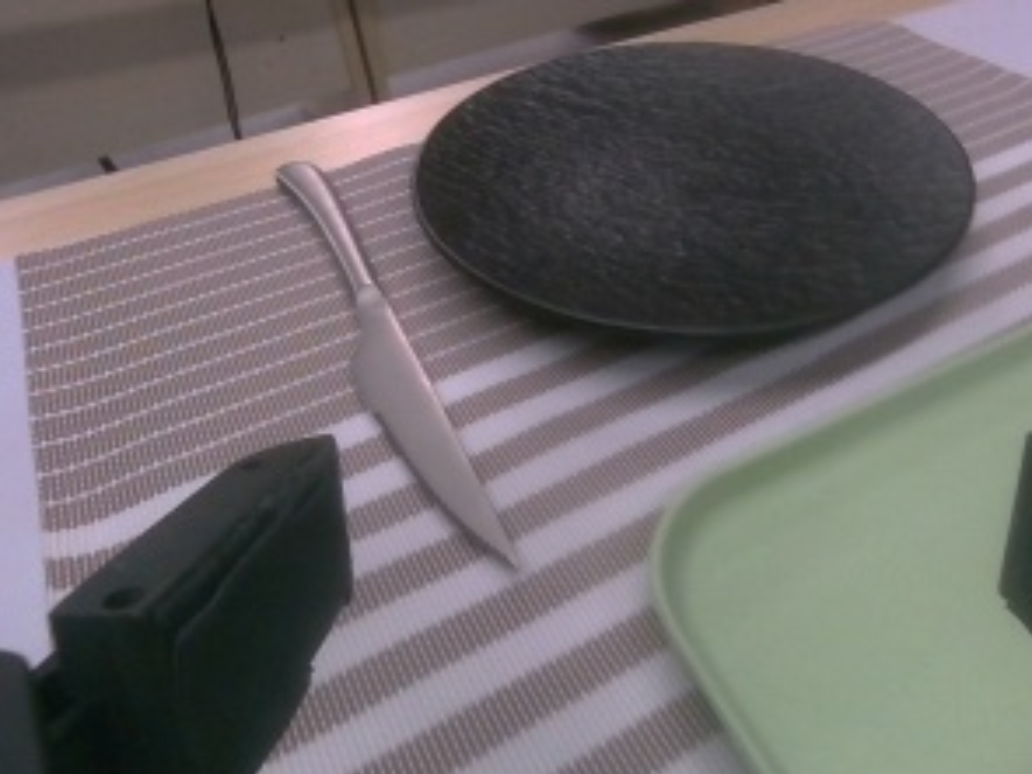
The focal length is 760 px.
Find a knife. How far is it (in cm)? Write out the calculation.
Pixel: (400, 397)
Edge pixels: (359, 387), (415, 358)
Apparent size = √((415 - 359)² + (387 - 358)²) = 63 px
Actual size ≈ 2.0 cm
Depth = focal length × actual size / apparent size = 760 × 2.0 / 63 = 24.1 cm
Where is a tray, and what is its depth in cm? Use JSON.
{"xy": [981, 404], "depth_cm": 22.6}
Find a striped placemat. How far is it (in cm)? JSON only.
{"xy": [211, 351], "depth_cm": 25.6}
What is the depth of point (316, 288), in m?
0.28
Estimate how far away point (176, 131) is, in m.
1.14
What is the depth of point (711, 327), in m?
0.23
